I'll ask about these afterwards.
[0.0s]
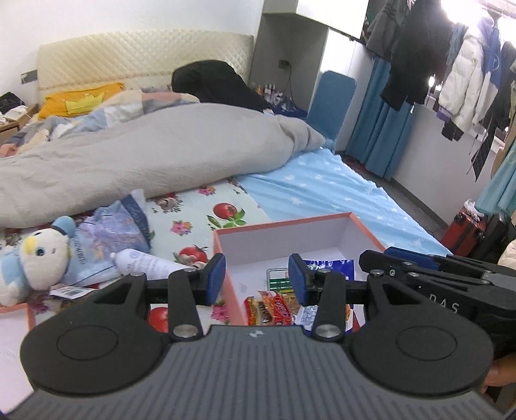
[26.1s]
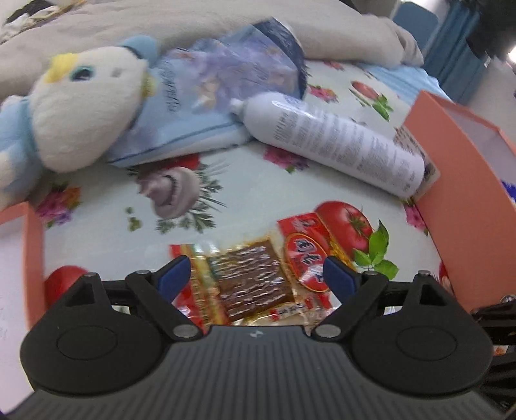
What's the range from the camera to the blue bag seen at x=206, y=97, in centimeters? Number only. 23.8
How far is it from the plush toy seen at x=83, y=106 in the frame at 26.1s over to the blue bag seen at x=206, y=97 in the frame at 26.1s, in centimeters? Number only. 13.3
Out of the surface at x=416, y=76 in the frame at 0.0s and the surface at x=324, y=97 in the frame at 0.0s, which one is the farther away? surface at x=324, y=97 in the frame at 0.0s
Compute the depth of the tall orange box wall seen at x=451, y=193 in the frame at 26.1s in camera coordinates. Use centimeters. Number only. 20.4
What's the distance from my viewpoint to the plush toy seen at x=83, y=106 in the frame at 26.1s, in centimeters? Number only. 13.8
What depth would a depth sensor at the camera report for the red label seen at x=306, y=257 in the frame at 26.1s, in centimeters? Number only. 19.5
